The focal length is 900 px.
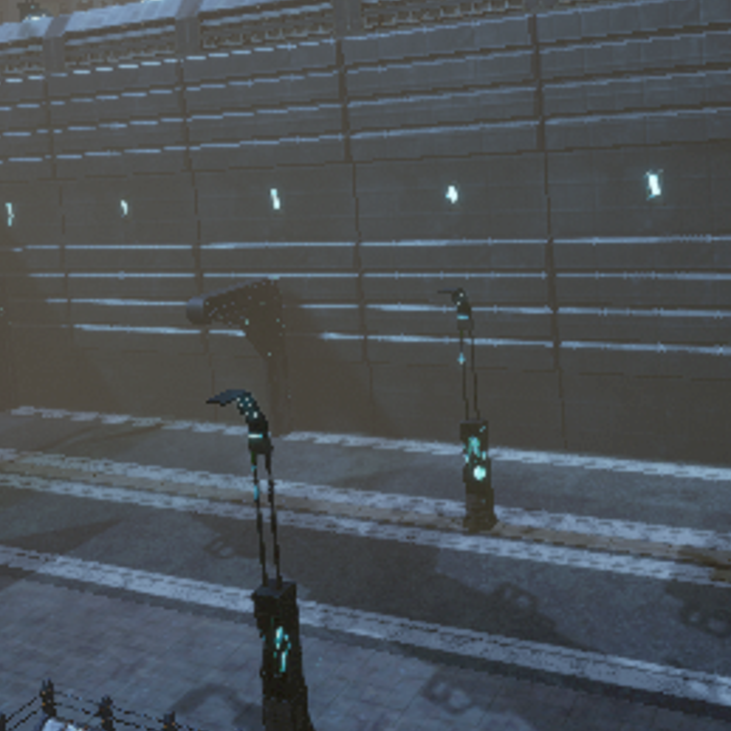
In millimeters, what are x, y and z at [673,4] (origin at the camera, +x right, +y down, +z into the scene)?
(7546, -8830, 20281)

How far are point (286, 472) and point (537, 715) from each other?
40.6 ft

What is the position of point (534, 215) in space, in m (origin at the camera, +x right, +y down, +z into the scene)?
(4.62, -4.12, 23.89)

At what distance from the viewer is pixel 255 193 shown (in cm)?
2829

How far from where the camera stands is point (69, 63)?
31190 mm

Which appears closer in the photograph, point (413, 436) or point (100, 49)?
point (413, 436)

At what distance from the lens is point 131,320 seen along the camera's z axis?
105 feet

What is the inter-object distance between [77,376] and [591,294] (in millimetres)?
19457

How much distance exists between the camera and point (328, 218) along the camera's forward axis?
89.2 ft

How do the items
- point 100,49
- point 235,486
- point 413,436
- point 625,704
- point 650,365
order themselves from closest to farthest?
1. point 625,704
2. point 650,365
3. point 235,486
4. point 413,436
5. point 100,49

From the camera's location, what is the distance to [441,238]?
2571 cm

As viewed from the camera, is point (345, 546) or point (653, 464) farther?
point (653, 464)

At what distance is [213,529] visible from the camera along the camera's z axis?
2339 centimetres

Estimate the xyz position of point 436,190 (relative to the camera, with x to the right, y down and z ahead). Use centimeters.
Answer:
(203, -505, 2515)

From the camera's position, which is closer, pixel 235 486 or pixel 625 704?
pixel 625 704

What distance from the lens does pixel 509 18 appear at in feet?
73.8

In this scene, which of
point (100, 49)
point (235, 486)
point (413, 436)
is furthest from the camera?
point (100, 49)

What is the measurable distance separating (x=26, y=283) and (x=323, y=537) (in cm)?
1776

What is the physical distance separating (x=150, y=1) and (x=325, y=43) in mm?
7792

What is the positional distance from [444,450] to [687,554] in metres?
8.70

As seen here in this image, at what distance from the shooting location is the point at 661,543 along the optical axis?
1986 cm

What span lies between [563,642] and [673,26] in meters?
14.0

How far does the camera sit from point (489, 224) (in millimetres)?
24611
